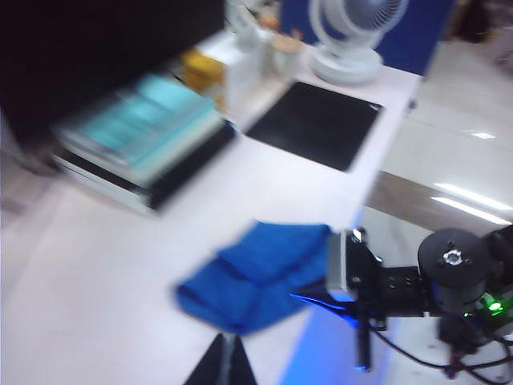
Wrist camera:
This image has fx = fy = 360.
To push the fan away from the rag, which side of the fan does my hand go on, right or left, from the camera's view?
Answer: Left
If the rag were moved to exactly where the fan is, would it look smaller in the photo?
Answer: Yes
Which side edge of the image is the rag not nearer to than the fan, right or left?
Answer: Right
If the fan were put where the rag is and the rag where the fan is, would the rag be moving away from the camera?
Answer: Yes
